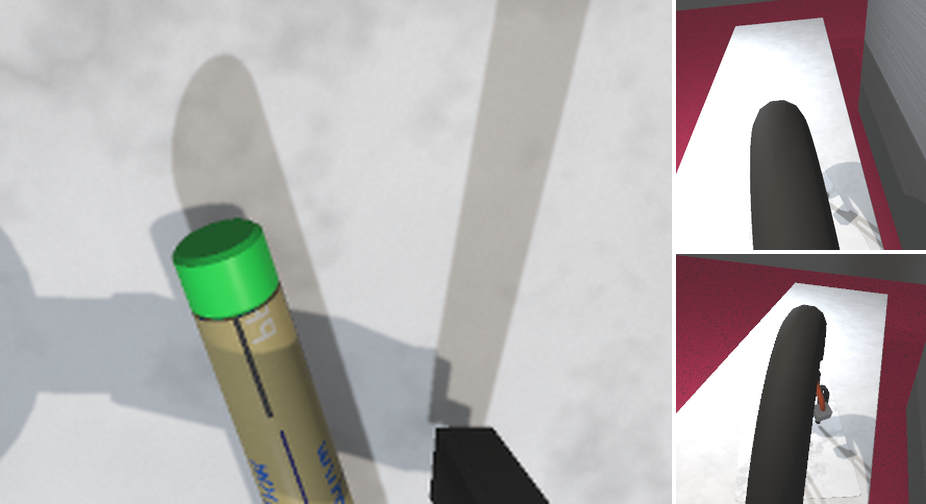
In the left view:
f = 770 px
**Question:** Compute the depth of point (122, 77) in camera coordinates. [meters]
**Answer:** Around 0.119 meters

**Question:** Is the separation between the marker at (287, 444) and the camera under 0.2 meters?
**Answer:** Yes

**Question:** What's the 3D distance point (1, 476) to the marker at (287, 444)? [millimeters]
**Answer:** Around 59 millimeters

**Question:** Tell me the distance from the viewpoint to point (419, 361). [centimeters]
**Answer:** Around 14.8 centimeters

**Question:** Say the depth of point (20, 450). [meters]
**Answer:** Around 0.144 meters

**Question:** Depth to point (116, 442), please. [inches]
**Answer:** Around 5.7 inches

